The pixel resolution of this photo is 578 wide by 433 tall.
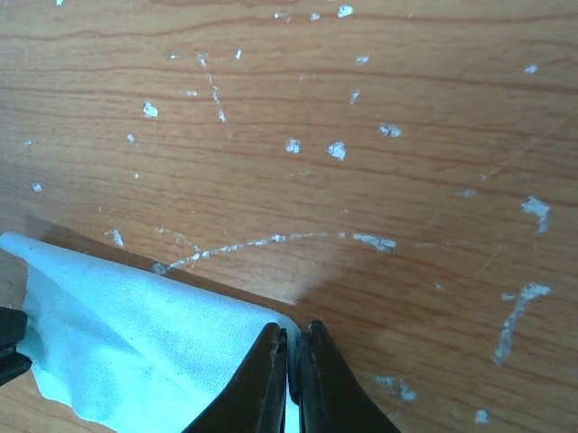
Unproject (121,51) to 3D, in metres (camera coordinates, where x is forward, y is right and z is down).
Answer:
(0.117, -0.056, -0.054)

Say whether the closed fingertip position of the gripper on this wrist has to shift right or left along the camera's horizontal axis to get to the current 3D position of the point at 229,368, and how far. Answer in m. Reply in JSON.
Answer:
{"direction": "left", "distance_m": 0.020}

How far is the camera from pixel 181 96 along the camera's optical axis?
10.8 cm

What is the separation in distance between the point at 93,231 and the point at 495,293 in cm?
13.0

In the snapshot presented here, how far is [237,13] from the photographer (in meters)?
0.098

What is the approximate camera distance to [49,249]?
0.436 feet

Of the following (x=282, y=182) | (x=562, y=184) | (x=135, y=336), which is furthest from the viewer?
(x=135, y=336)

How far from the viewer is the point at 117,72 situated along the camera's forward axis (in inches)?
4.65

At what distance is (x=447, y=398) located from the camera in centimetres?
8.4

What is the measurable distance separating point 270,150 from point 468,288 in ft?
0.197

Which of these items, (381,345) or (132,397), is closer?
(381,345)

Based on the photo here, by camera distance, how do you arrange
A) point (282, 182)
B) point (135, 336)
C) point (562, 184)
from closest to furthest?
point (562, 184) → point (282, 182) → point (135, 336)

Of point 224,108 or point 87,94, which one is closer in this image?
point 224,108

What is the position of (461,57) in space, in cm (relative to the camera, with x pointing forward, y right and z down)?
(7.6, 3.8, -3.4)

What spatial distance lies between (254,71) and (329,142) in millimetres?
30

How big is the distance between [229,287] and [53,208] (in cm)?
8.5

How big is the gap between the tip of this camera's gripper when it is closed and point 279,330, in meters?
0.009

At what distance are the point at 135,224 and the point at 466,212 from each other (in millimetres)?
101

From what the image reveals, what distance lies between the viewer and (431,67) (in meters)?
0.079

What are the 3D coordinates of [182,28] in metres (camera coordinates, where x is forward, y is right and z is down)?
(0.106, -0.032, -0.056)

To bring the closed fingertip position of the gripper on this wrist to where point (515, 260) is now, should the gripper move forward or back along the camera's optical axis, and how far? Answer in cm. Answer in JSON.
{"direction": "back", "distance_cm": 2.0}

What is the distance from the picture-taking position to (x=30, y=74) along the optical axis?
5.41 inches

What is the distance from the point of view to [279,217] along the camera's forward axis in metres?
0.098

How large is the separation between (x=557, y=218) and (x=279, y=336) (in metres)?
0.066

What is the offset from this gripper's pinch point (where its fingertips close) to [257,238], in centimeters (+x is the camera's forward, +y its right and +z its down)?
(0.6, -1.0, -2.6)

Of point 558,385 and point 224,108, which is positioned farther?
point 224,108

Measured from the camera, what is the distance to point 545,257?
2.89 inches
